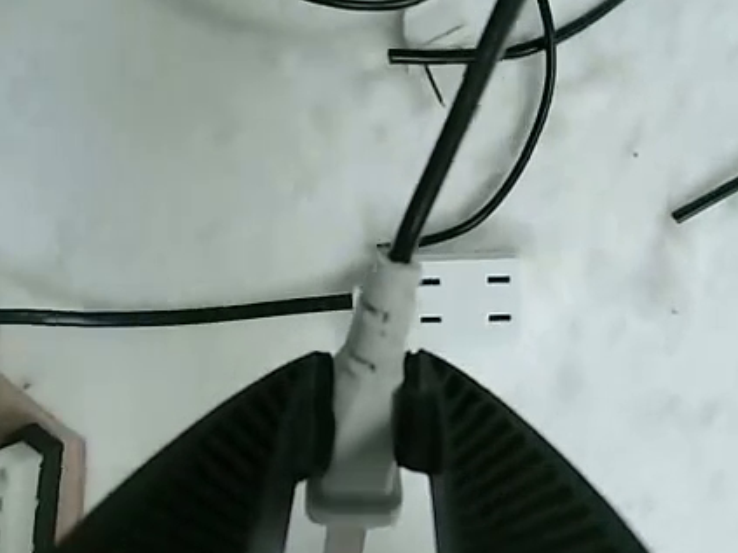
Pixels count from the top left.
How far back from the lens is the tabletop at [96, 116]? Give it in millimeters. 278 millimeters.
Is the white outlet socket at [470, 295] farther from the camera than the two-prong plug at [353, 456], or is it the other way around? The white outlet socket.
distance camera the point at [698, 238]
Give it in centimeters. 26.0 centimeters.
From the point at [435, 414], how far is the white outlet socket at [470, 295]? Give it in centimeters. 13.9 centimeters.
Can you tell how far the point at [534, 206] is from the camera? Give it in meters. 0.265 meters.
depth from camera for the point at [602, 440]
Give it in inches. 10.4 inches.
